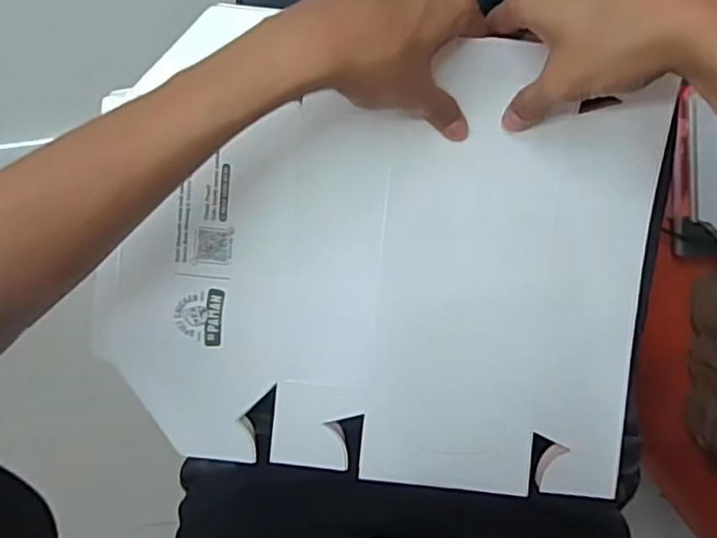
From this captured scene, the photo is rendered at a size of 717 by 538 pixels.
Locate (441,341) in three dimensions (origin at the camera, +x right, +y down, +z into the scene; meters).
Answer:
(0.055, 0.047, 0.419)

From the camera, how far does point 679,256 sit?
86.3 cm

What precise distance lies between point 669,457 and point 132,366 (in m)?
0.769

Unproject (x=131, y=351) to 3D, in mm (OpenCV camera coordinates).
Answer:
(-149, 54, 425)

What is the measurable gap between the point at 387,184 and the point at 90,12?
1.226m

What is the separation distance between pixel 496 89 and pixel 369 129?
81mm

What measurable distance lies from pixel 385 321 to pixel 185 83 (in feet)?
0.642

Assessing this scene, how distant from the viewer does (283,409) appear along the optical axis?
0.425 m

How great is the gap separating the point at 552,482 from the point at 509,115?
239 mm

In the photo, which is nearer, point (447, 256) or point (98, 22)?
point (447, 256)

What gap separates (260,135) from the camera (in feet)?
1.310

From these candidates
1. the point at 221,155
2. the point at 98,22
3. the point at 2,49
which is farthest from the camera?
the point at 98,22

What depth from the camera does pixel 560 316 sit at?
416 millimetres

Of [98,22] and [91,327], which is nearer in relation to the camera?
[91,327]

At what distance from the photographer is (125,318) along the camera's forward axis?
0.424 m

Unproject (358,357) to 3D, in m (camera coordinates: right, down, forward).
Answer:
(0.000, 0.058, 0.420)

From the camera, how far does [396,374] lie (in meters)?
0.420

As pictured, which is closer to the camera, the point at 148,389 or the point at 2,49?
the point at 148,389

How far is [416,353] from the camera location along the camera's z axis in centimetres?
42.0

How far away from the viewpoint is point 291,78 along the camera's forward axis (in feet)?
0.970

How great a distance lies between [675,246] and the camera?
0.860 m

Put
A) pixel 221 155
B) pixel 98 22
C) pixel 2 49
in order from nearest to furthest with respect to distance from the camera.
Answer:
pixel 221 155, pixel 2 49, pixel 98 22
